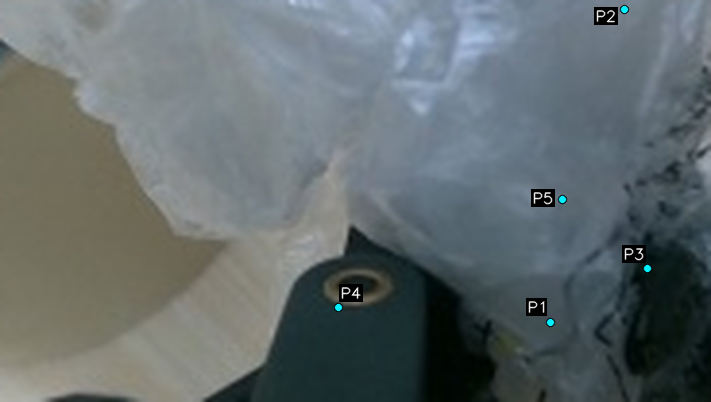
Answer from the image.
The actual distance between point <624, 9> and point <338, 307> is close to 1.5 inches.
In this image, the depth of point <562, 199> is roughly 3.0 inches.
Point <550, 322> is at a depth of 3.0 inches.
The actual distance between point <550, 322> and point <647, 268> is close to 0.4 inches.
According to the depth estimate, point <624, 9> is 3.0 inches from the camera.
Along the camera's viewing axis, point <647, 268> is 3.0 inches out.
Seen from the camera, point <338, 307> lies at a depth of 2.9 inches.
